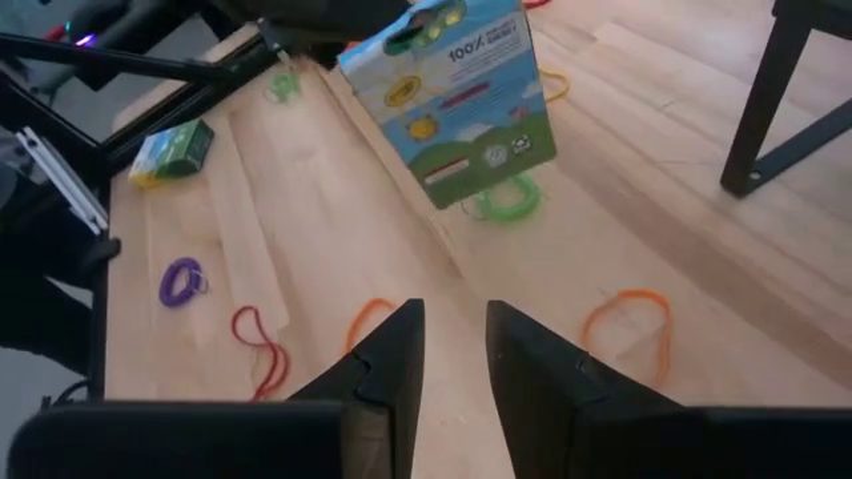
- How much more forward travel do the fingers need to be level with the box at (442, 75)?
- I'd say 9.7 cm.
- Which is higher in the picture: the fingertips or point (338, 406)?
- In the picture, the fingertips appear higher than point (338, 406).
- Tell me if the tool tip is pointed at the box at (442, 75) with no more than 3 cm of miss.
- No.
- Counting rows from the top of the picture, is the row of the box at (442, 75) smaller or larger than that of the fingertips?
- The row number is smaller for the box at (442, 75).
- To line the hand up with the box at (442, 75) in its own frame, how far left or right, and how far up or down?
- It's 0.2 cm to the left and 5.8 cm up in the gripper's frame.
